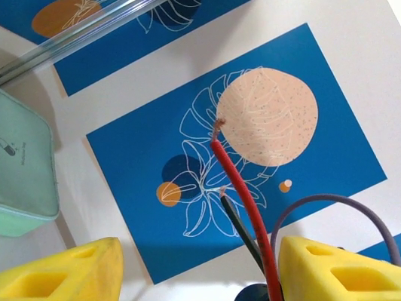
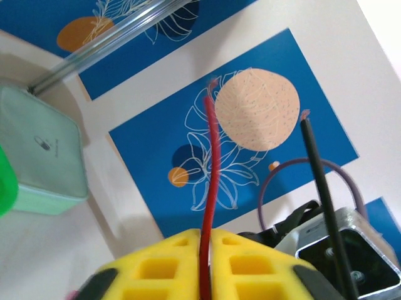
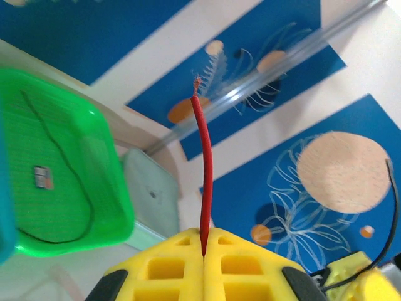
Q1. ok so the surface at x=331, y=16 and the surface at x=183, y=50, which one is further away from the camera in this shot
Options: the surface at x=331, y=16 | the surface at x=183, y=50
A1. the surface at x=331, y=16

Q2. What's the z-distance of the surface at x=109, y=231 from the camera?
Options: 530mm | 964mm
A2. 530mm

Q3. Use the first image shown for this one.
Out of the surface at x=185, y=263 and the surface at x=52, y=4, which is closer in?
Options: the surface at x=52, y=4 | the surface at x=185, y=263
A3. the surface at x=52, y=4

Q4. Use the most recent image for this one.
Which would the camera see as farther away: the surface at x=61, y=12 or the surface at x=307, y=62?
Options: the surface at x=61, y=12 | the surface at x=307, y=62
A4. the surface at x=307, y=62

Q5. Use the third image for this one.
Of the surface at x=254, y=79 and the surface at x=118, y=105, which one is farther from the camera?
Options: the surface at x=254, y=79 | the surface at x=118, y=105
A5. the surface at x=254, y=79

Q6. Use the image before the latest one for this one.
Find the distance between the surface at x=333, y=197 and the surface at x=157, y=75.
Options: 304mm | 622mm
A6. 622mm

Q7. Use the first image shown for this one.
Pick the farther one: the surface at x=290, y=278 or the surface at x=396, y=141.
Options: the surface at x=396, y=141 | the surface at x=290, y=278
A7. the surface at x=396, y=141

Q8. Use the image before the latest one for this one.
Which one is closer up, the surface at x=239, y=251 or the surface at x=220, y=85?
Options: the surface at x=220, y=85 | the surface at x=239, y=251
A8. the surface at x=239, y=251

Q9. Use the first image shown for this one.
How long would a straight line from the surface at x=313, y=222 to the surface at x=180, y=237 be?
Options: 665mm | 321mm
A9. 321mm

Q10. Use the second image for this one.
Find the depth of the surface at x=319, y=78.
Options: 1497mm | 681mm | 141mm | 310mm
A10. 681mm

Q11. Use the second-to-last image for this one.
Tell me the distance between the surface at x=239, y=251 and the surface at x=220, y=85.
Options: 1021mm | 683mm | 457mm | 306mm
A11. 683mm

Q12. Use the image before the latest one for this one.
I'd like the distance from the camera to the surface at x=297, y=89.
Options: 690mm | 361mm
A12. 690mm

